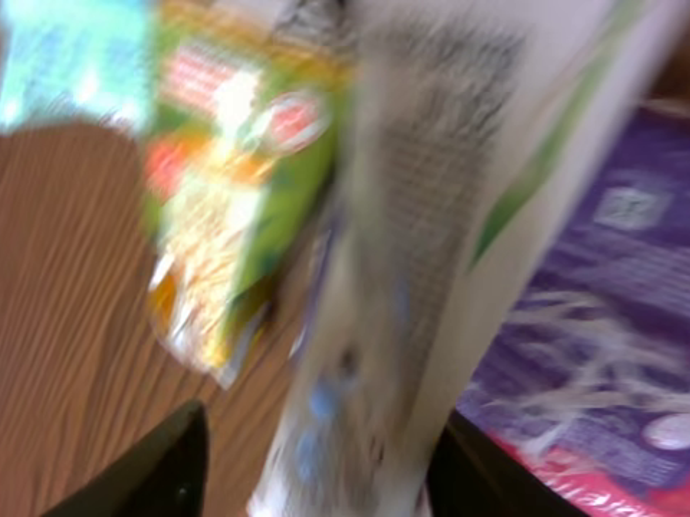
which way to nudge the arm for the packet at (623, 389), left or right Right
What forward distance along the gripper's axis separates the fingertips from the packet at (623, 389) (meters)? About 0.018 m
